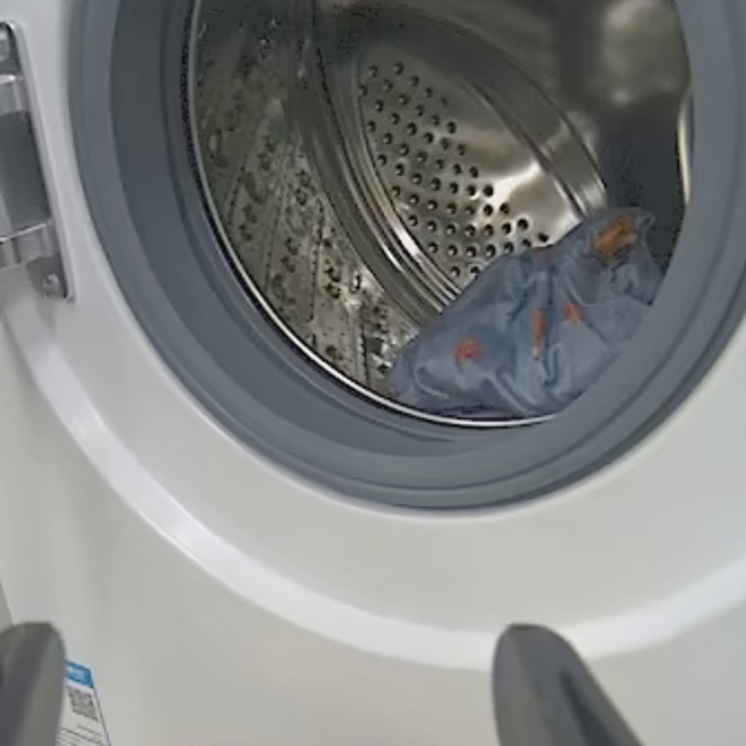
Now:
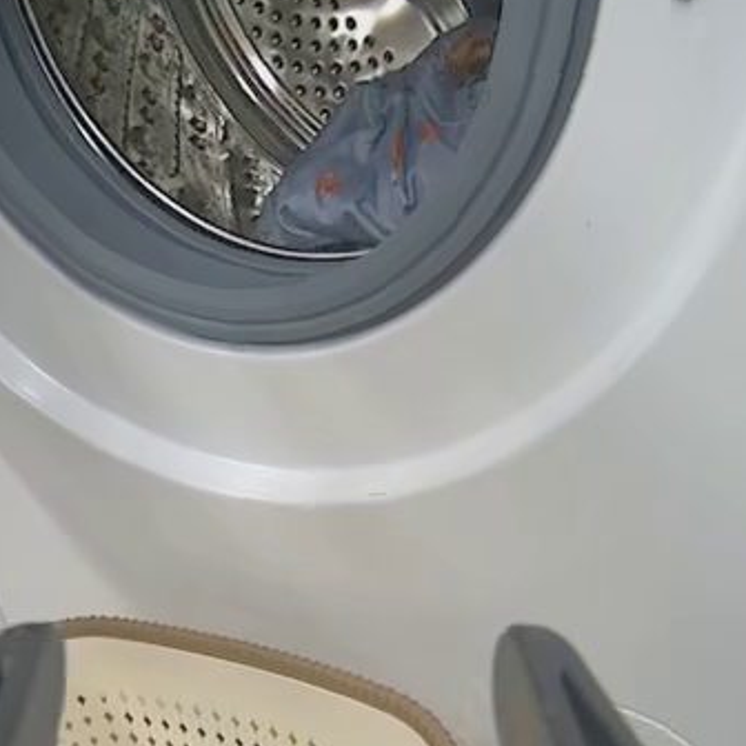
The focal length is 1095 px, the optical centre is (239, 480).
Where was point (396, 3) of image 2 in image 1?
[531, 173]
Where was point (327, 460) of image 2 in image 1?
[459, 622]
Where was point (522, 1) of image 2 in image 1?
[703, 223]
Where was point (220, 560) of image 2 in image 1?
[340, 706]
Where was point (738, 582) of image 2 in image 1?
out of view
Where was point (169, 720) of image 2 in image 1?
out of view
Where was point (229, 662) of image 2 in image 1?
out of view
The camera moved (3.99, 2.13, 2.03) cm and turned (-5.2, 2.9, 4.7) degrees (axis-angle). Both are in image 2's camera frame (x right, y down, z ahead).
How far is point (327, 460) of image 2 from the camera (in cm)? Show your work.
Match in image 1: (459, 622)
Lens distortion: small
Without the rotation = (459, 622) rotated by (5.2, -2.9, -4.7) degrees = (407, 505)
Shift in x = 407 - 327 = 80 px
Pixels from centre = 407 - 239 = 168 px
Depth = (focal length × move right - pixels from centre × move ahead) / shift = (1095 × 3.99 - 168 × 2.03) / 80 = (4369.05 - 341.04) / 80 = 4028.01 / 80 = 50.4 cm
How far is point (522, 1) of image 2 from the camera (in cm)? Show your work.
Match in image 1: (703, 223)
Lens distortion: small
Without the rotation = (703, 223) rotated by (5.2, -2.9, -4.7) degrees = (624, 86)
Shift in x = 624 - 522 = 102 px
Pixels from centre = 624 - 239 = 385 px
Depth = (focal length × move right - pixels from centre × move ahead) / shift = (1095 × 3.99 - 385 × 2.03) / 102 = (4369.05 - 781.55) / 102 = 3587.5 / 102 = 35.2 cm
